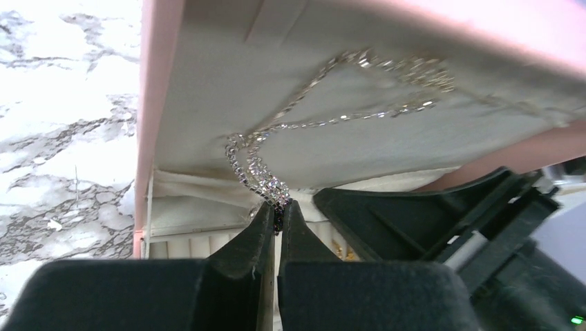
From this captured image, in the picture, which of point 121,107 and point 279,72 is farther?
point 121,107

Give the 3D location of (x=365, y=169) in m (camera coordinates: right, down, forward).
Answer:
(0.042, 0.000, 0.183)

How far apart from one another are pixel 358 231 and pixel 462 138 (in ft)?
0.259

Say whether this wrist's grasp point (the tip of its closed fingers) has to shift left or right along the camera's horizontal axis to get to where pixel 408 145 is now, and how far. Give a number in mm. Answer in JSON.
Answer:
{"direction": "right", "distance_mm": 64}

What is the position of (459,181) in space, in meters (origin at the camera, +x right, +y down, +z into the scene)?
(0.125, 0.009, 0.227)

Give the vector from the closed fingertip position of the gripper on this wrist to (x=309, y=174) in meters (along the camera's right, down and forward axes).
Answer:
(0.015, -0.016, 0.024)

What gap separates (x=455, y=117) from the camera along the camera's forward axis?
125mm

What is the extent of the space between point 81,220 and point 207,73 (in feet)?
0.679

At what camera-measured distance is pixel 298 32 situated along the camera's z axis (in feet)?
0.210

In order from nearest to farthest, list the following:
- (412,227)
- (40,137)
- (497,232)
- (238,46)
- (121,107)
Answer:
(238,46) < (497,232) < (412,227) < (40,137) < (121,107)

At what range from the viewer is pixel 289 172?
0.535 feet

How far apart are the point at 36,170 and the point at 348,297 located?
10.18 inches

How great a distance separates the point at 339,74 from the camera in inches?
3.22

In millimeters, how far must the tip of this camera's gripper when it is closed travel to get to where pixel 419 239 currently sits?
87

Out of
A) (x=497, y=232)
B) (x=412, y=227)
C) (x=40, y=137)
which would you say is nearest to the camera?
(x=497, y=232)

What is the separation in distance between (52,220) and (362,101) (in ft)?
0.756

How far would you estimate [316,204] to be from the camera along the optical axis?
199 millimetres

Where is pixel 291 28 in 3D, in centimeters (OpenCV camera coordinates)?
(-0.1, -3.0, 6.3)

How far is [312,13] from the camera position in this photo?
6.1 centimetres

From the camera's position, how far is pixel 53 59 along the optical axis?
0.725 ft

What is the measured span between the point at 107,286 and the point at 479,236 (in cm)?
17.0

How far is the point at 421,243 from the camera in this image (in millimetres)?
174

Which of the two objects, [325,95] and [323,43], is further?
[325,95]

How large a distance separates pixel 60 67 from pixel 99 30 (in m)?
0.043

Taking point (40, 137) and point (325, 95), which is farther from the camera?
point (40, 137)

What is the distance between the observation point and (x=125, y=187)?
0.233 metres

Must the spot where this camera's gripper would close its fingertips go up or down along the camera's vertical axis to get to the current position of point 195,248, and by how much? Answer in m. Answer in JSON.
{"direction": "down", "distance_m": 0.033}
